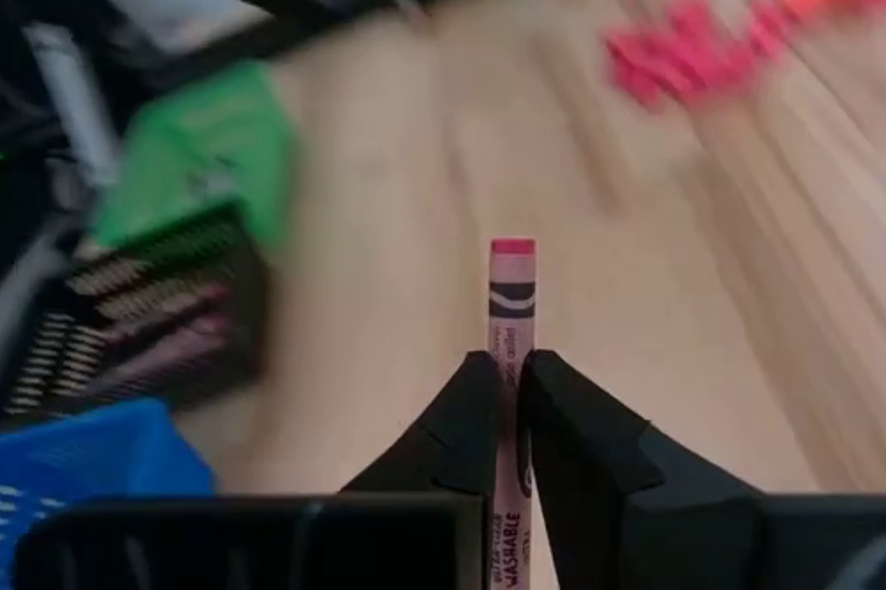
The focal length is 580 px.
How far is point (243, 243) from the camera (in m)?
0.32
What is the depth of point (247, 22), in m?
0.60
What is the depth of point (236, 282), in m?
0.30
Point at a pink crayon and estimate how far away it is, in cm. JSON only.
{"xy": [512, 250], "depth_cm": 10.1}
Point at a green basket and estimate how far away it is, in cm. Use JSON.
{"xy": [209, 140], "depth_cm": 47.3}
